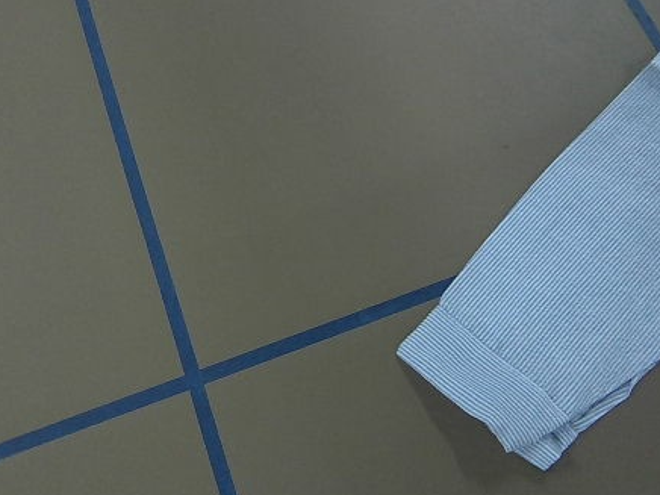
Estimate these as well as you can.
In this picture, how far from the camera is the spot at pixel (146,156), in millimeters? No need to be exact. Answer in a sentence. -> It's 509 mm away.
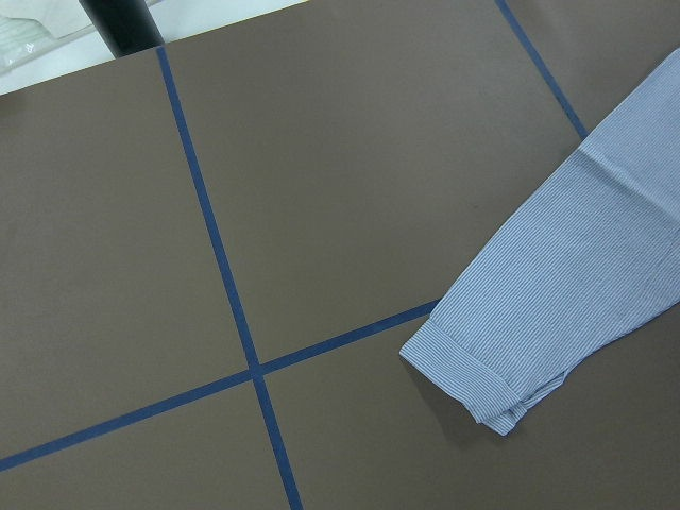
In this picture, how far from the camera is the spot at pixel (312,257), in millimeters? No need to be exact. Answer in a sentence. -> It's 490 mm away.
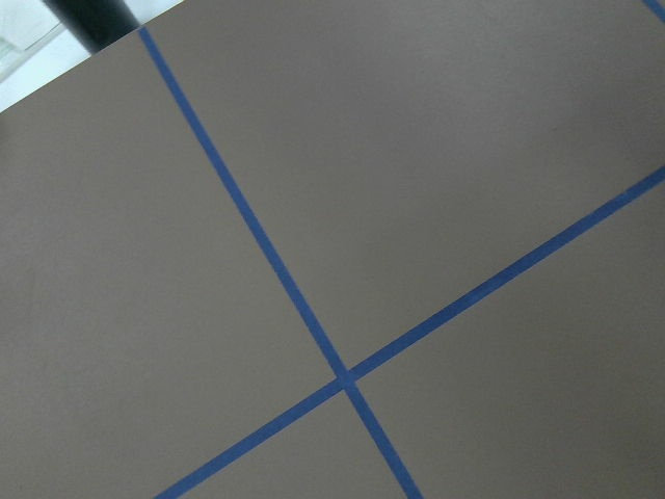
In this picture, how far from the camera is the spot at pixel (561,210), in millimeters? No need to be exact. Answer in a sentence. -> It's 392 mm away.
